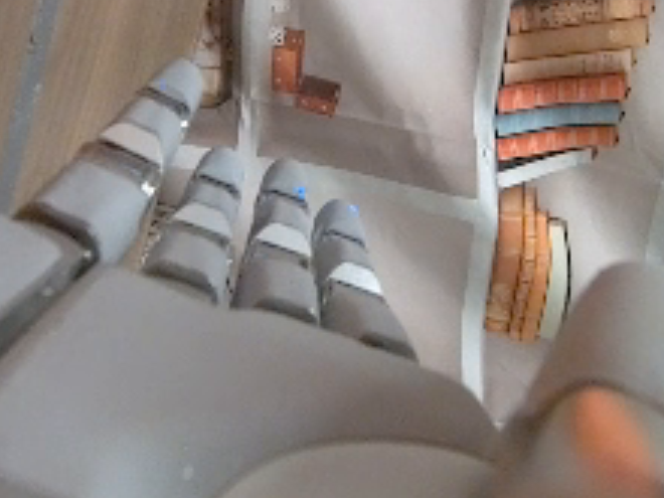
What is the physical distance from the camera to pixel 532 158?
54.7cm

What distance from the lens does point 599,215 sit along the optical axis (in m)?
0.554

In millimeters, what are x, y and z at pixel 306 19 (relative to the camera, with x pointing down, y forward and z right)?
(-168, 511, -20)

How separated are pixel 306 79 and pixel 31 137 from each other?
275 millimetres

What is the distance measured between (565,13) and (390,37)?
0.454 ft

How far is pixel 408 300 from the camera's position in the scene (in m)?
0.573

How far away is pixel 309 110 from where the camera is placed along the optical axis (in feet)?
1.735

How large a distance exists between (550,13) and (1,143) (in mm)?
412

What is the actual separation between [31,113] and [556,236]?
16.38 inches

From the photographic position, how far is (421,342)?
1.932 ft

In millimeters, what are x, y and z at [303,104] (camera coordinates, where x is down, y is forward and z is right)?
(-109, 528, -22)

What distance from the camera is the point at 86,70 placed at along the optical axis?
31.4 cm

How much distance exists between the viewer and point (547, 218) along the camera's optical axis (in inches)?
21.68

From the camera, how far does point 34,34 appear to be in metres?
0.256

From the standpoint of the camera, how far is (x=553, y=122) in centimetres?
54.0

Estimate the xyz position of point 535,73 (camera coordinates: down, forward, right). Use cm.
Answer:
(-13.3, 52.7, 16.5)
